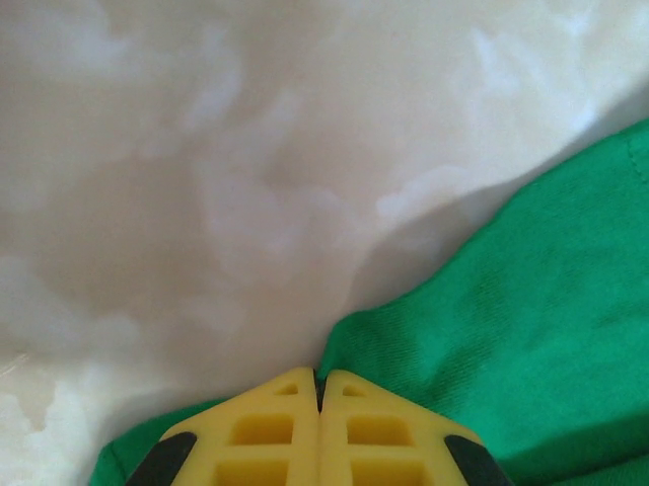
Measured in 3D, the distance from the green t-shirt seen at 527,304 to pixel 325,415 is 5.5 centimetres.
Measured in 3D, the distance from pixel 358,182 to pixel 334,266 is 1.9 centimetres.
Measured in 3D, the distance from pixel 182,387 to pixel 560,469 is 9.9 centimetres.
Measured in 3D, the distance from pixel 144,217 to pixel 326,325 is 4.7 centimetres.
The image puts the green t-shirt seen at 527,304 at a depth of 9.3 centimetres.
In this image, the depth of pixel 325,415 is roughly 7.1 centimetres.
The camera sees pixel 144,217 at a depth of 8.5 centimetres.
